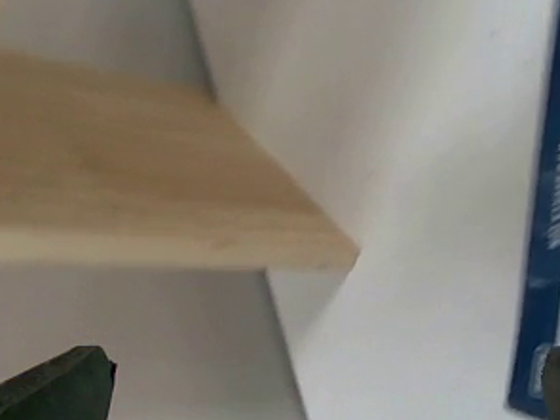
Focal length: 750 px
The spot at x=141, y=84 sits 19.4 inches from the camera.
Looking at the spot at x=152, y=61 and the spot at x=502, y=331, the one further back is the spot at x=152, y=61.
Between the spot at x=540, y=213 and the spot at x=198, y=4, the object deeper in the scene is the spot at x=198, y=4.
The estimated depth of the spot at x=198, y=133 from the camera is 17.9 inches.
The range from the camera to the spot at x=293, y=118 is 17.7 inches.
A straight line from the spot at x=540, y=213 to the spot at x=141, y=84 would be 13.0 inches long.
